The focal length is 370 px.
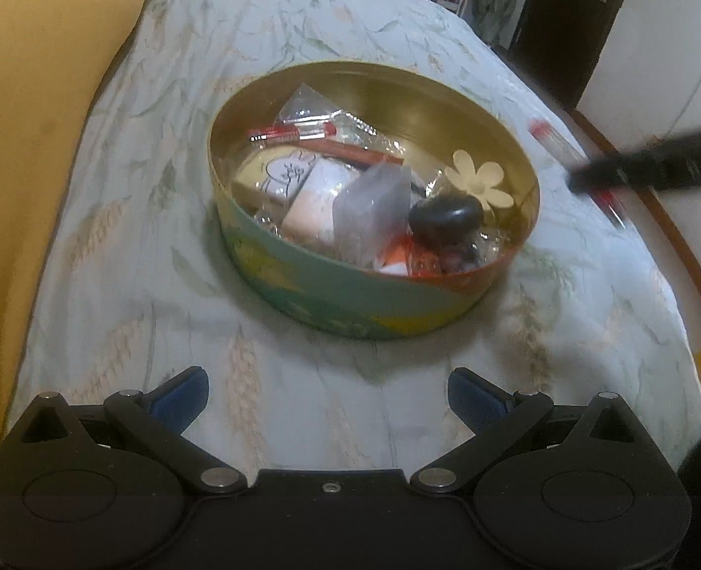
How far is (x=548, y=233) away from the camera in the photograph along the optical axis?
0.351 metres

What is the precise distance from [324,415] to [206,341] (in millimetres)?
95

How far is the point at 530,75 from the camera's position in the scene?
225.9cm

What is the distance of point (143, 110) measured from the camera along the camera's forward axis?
13.73 inches

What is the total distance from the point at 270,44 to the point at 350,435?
1.815ft

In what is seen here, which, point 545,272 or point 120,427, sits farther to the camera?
point 545,272

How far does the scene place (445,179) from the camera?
308 mm

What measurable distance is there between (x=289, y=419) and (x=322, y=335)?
0.215 ft

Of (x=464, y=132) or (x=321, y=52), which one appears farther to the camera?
(x=321, y=52)

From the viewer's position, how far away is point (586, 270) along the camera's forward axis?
1.090ft

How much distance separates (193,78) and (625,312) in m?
0.583

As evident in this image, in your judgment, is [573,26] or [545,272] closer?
[545,272]

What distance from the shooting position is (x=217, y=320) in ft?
0.809

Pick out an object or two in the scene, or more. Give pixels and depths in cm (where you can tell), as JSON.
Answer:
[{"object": "big yellow cushion", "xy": [11, 166]}, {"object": "round tin", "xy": [333, 298], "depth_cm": 23.0}, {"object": "cream flower clip", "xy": [477, 179], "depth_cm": 32.7}, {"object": "dark door", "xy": [566, 28], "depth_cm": 175.4}]

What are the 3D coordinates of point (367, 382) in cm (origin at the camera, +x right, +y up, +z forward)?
(1.2, -6.6, 24.7)

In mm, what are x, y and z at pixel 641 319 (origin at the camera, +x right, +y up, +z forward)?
(318, -38, 309)

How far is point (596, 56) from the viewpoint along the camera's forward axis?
160.8 cm

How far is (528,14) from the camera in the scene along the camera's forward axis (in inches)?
80.27
